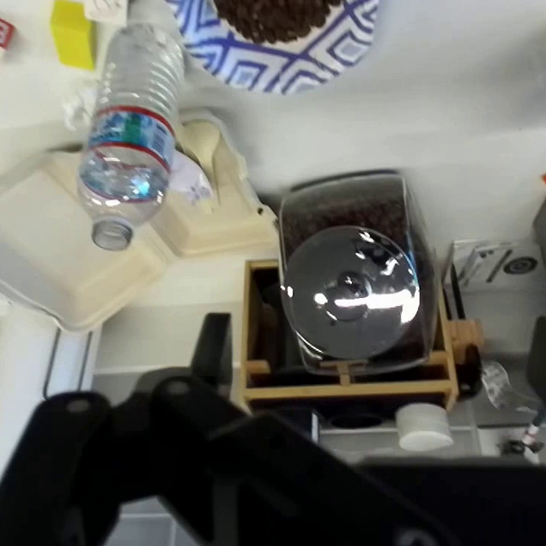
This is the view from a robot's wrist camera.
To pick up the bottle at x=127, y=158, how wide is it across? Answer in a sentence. The physical width of the bottle at x=127, y=158 comes out to 5.7cm.
